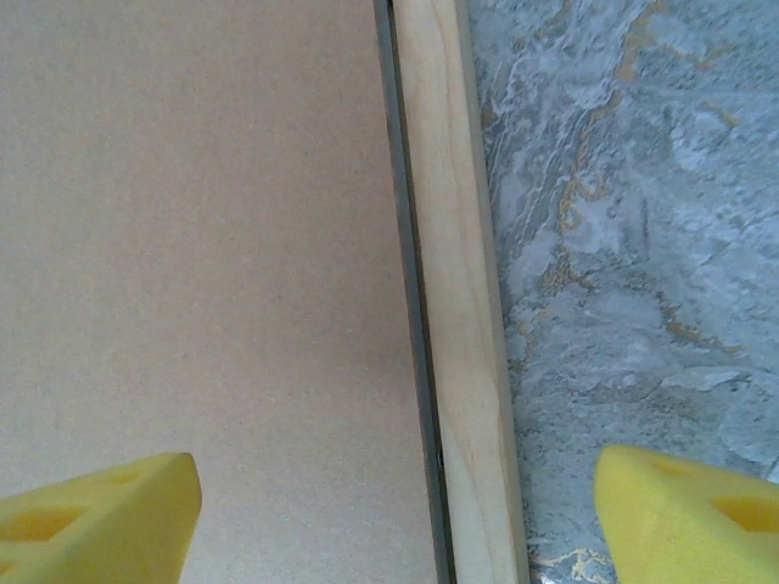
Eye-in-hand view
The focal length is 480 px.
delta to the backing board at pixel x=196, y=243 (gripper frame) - left by 63 mm, up by 22 mm, forward by 74 mm
